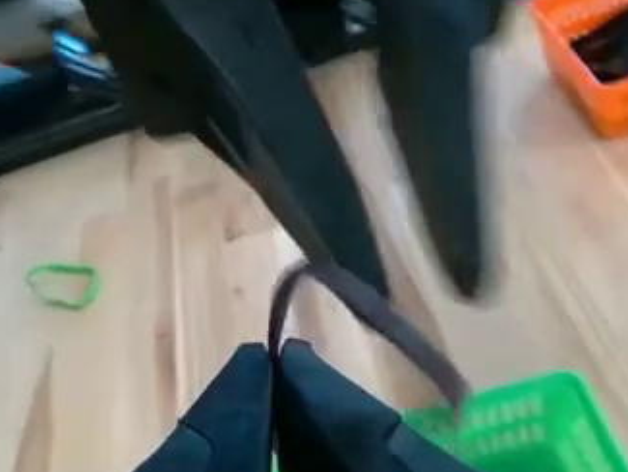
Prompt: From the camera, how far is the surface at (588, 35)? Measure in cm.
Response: About 48.8 centimetres.

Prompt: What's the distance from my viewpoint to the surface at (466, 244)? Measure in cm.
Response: Roughly 9.1 centimetres from the viewpoint.

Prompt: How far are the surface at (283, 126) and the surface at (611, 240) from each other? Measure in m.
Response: Looks like 0.365 metres.

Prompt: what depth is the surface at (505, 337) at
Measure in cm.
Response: Around 38.7 centimetres.

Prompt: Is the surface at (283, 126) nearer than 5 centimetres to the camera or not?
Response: No

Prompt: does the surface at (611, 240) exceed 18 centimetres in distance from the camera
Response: Yes

